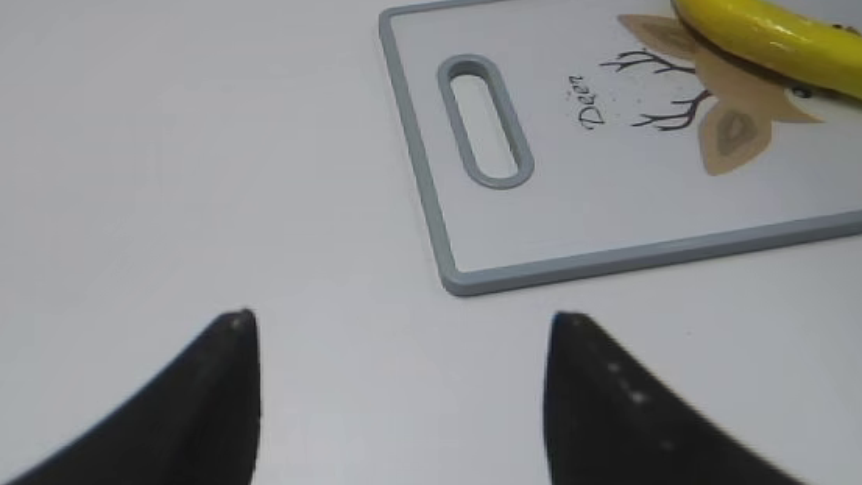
Looking at this frame, how far are the fingertips from the banana at (805, 49)? No need to be exact. Spell it out. -> forty-one centimetres
